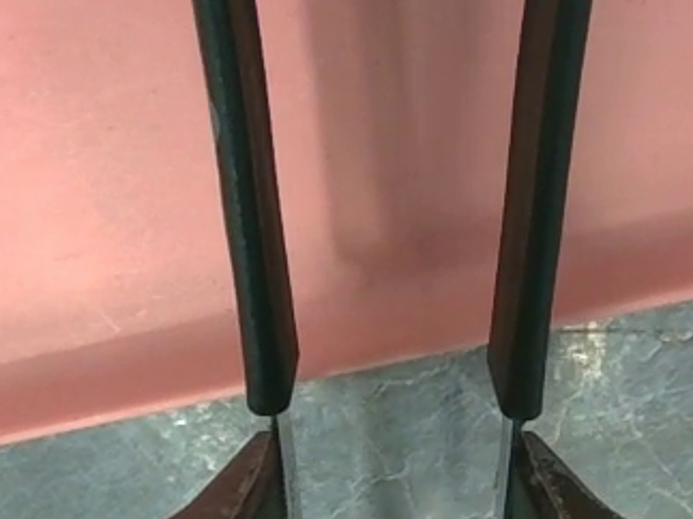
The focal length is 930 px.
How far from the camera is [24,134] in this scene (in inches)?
5.87

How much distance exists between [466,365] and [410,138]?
0.140 feet

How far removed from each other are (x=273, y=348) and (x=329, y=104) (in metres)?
0.04

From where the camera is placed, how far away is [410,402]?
0.543 ft

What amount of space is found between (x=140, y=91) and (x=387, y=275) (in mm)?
48

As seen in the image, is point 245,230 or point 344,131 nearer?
point 245,230

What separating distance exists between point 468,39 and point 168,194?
0.05 m

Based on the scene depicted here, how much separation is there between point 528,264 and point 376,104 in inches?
1.76

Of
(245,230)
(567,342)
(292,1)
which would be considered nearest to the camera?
(245,230)

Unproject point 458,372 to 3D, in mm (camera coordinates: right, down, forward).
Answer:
(20, 20, 163)

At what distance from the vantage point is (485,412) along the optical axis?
0.17 meters

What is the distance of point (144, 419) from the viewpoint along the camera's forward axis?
172 mm

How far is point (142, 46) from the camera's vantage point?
0.469ft

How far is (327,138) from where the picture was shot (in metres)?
0.15

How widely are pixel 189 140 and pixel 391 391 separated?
0.06 meters

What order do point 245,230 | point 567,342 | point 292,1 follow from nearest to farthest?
point 245,230
point 292,1
point 567,342

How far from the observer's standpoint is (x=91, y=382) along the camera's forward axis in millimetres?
161

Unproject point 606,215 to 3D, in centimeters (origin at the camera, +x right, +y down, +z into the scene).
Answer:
(4.2, -0.7, 14.7)

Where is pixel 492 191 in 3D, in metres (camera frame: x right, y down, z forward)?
(0.023, -0.010, 0.146)

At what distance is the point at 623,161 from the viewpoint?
0.14 meters

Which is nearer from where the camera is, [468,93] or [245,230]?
[245,230]

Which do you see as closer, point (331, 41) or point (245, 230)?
point (245, 230)

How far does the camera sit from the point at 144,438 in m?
0.17
